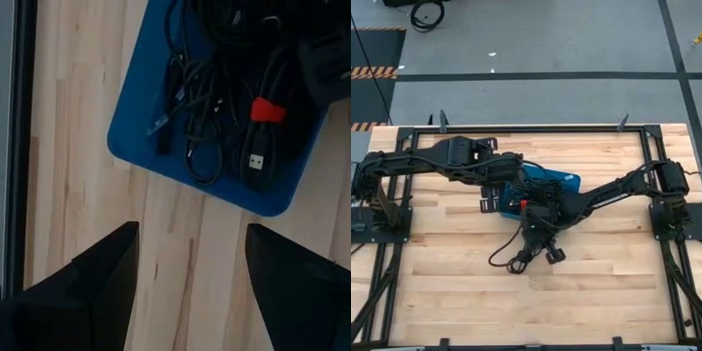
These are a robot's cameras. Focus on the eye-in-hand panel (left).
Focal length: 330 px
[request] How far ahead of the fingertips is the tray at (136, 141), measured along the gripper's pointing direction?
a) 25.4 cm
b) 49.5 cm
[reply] a
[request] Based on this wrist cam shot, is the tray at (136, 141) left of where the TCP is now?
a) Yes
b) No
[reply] a
